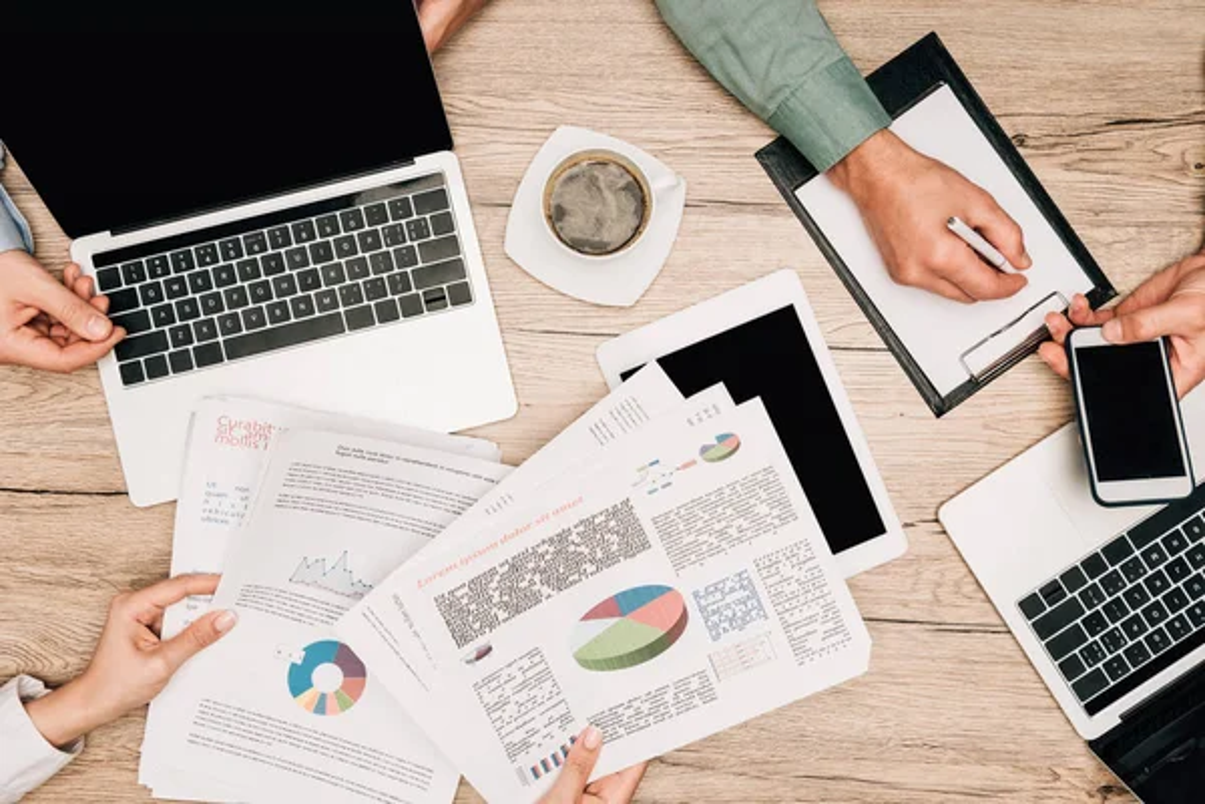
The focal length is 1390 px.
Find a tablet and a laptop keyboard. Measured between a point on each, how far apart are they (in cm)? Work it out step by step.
Tablet: pixel (792, 398), depth ≈ 104.7 cm
Laptop keyboard: pixel (286, 280), depth ≈ 104.3 cm
Offset in the image plane ≈ 39.1 cm
Depth offset = 104.7 - 104.3 = 0.4 cm
Straight-line distance = √(offset in the image plane² + depth offset²) = √(39.1² + 0.4²) = 39.1 cm
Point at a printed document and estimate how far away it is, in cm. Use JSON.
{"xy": [223, 513], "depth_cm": 105.3}
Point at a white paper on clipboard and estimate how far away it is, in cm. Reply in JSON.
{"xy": [924, 308], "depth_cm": 105.6}
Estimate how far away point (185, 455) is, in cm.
104.9
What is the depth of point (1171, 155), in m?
1.068
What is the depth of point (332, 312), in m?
1.041
